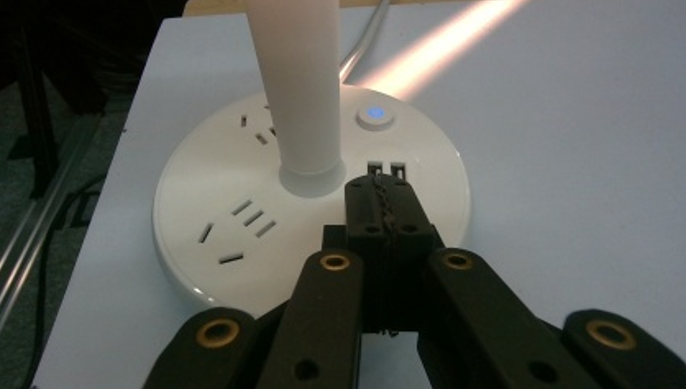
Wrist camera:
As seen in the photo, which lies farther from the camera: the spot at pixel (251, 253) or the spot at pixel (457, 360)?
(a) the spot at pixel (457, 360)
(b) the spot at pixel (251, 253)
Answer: b
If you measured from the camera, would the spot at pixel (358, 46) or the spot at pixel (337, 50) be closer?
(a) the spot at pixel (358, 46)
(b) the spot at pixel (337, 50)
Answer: b
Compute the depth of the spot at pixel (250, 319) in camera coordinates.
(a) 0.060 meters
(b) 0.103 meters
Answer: a
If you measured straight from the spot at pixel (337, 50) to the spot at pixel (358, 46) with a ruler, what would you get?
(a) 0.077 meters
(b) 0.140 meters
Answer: b
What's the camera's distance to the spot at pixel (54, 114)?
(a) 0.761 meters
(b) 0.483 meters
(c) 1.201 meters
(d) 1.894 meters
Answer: c
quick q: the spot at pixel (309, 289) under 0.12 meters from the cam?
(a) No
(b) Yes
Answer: b
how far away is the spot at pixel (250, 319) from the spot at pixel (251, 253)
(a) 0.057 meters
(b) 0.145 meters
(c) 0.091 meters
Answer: a
